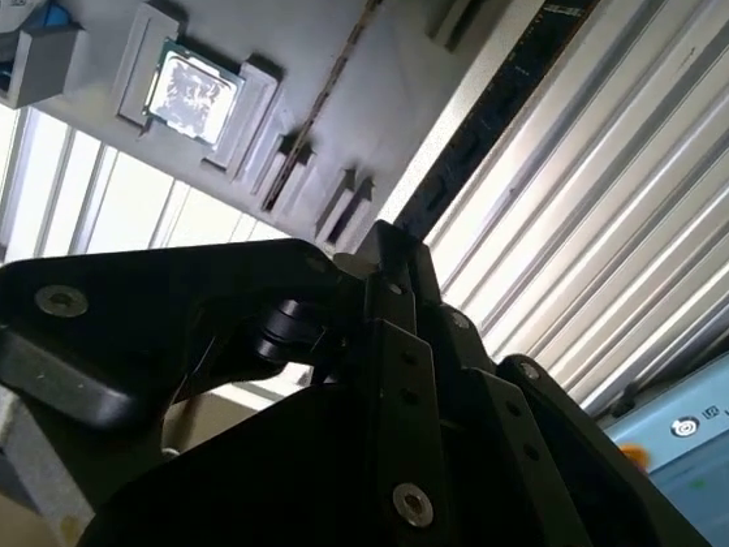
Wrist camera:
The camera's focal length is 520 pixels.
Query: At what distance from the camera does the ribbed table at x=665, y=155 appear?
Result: 0.266 meters
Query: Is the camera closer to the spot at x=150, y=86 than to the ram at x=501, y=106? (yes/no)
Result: no
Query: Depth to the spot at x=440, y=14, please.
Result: 0.226 meters
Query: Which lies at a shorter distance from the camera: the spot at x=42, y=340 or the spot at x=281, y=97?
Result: the spot at x=42, y=340
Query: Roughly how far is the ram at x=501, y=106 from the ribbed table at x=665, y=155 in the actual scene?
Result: 0.179 meters
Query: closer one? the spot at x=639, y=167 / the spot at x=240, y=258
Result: the spot at x=240, y=258
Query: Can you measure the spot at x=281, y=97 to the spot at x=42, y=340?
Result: 0.200 meters
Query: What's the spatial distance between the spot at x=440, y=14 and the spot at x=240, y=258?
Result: 0.179 meters
